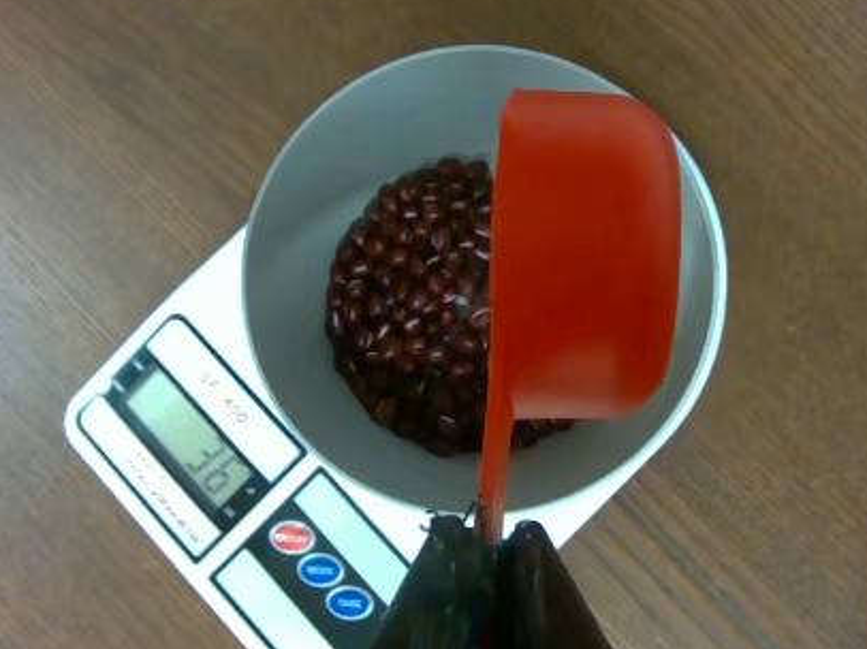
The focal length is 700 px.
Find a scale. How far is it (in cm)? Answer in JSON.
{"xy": [289, 545], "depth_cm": 23.2}
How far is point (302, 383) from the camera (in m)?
0.184
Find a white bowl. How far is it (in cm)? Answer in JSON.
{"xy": [413, 112], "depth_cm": 19.8}
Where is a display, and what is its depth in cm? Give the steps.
Position in the image: (180, 428)
Edges: (139, 384), (234, 490)
Apparent span = √((234 − 139)² + (490 − 384)²) = 142 px
Actual span ≈ 5.0 cm
Distance = focal length × actual span ÷ apparent span = 700 × 5.0 ÷ 142 = 24.6 cm
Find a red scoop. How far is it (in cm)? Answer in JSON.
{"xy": [588, 171], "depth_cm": 9.7}
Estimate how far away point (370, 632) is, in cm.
22.6
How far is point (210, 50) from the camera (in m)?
0.276
